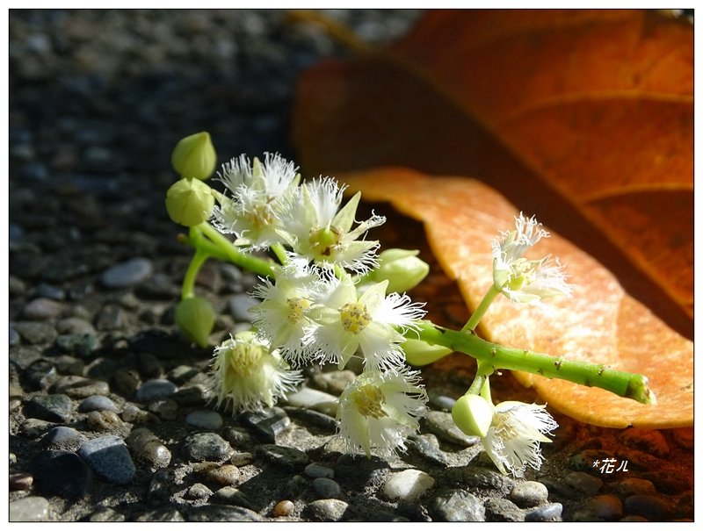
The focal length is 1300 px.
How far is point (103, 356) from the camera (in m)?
0.217
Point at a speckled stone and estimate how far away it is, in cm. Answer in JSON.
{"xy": [407, 485], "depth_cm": 18.7}
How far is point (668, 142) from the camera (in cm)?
23.1
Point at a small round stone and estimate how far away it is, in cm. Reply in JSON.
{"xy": [127, 273], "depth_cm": 23.9}
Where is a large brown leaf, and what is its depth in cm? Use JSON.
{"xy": [536, 129], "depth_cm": 25.4}
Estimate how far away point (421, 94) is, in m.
0.277
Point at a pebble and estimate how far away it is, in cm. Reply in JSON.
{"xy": [61, 474], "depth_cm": 18.6}
